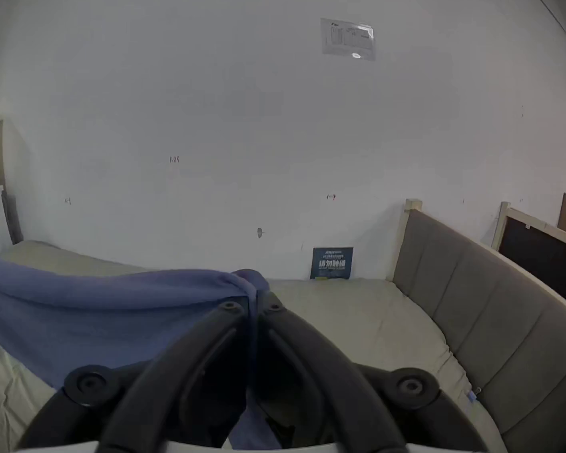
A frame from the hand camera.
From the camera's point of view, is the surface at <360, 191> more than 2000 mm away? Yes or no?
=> No.
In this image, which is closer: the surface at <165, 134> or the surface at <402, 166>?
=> The surface at <165, 134>.
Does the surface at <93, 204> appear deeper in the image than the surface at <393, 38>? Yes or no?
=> Yes.
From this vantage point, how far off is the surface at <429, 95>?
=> 741 mm.
